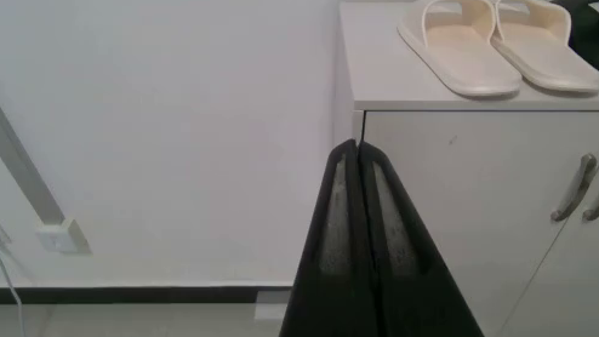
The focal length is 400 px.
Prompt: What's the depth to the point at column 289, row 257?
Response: 76.5 cm

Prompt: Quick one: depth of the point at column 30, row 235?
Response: 72.7 cm

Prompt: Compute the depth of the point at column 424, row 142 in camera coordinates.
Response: 30.1 cm

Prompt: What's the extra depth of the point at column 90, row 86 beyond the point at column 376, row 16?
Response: 12.7 cm

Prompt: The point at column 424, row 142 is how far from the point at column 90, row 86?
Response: 45.6 cm

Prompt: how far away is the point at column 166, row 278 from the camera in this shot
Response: 80.6 cm

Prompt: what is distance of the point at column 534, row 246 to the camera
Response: 39.1 cm

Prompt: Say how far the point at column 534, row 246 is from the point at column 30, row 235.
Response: 79.4 cm

